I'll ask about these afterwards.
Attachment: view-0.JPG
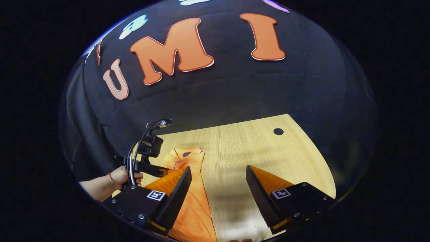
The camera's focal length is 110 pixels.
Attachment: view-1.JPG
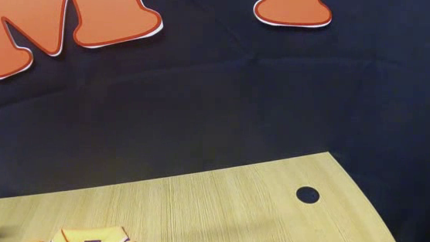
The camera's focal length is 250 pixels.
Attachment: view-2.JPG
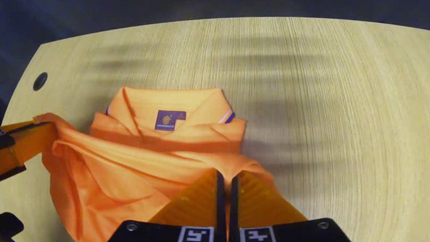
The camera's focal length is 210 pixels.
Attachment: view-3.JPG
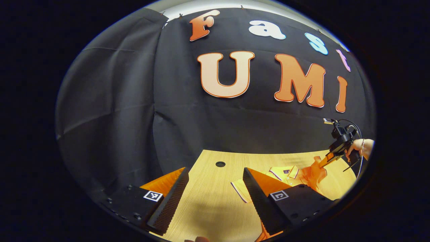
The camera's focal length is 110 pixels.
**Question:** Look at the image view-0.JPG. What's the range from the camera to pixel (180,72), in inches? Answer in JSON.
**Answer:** {"answer_in": 16.3}

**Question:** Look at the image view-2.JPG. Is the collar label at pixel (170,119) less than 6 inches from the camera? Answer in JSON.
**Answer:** {"answer": false}

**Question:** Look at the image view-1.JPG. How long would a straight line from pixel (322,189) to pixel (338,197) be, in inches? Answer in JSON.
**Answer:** {"answer_in": 1.8}

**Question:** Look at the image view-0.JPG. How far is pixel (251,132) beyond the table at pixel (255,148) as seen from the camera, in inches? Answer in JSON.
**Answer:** {"answer_in": 3.8}

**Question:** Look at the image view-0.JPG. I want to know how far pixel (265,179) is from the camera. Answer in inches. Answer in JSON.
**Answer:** {"answer_in": 3.9}

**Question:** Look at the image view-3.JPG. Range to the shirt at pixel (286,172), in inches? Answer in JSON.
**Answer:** {"answer_in": 17.1}

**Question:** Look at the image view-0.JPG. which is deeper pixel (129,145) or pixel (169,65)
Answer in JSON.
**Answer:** {"answer": "pixel (129,145)"}

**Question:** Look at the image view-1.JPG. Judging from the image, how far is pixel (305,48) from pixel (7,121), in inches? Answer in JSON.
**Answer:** {"answer_in": 26.6}

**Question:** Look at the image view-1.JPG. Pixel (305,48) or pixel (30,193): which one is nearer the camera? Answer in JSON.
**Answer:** {"answer": "pixel (305,48)"}

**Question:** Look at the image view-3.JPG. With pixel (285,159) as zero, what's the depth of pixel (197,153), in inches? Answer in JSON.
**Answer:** {"answer_in": 7.2}

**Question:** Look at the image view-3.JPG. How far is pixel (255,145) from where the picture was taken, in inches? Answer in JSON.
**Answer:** {"answer_in": 25.9}

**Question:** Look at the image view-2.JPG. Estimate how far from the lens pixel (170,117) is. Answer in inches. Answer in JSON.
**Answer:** {"answer_in": 10.5}

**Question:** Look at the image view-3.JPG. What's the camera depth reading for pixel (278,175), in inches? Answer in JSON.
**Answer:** {"answer_in": 16.9}

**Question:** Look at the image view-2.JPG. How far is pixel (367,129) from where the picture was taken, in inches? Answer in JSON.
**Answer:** {"answer_in": 9.2}

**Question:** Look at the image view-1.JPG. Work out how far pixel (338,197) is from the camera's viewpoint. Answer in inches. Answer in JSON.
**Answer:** {"answer_in": 19.5}

